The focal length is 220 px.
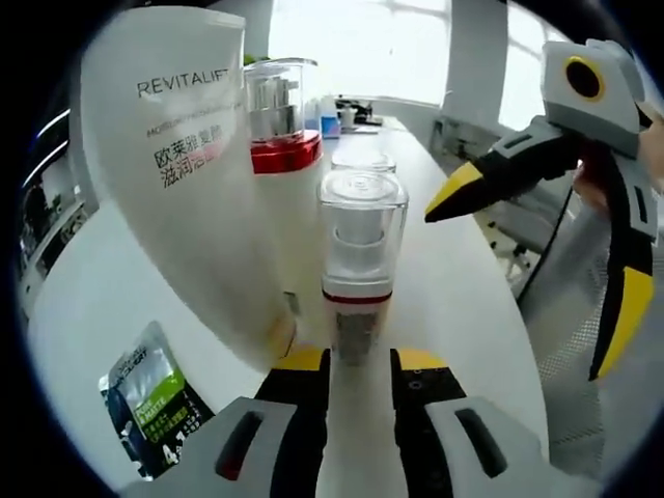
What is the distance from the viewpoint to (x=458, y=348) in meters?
0.149

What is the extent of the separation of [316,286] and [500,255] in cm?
154.8

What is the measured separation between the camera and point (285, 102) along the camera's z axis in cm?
7.2

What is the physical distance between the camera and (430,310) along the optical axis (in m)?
0.176

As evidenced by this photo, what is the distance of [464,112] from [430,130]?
0.423 meters

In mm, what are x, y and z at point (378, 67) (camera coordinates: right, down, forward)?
(231, -1783, 1509)

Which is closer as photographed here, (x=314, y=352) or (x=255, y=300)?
(x=255, y=300)

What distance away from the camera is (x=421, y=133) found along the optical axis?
6.174 feet

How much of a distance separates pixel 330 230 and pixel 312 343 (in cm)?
11.0

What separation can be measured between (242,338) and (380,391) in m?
0.098

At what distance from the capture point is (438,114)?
68.44 inches

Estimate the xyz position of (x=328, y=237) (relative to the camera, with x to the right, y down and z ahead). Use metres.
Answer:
(-0.008, -0.006, 0.070)

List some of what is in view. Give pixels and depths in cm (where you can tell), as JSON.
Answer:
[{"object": "white round table", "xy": [457, 301], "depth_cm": 18.3}, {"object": "green-and-black sachet", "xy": [156, 400]}, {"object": "red band", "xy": [357, 300]}]

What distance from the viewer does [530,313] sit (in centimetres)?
16.5

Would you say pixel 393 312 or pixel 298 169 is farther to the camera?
pixel 393 312

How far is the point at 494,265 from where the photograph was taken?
221mm

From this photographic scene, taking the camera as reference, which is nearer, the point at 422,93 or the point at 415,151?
the point at 415,151

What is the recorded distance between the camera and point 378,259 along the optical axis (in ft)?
0.242
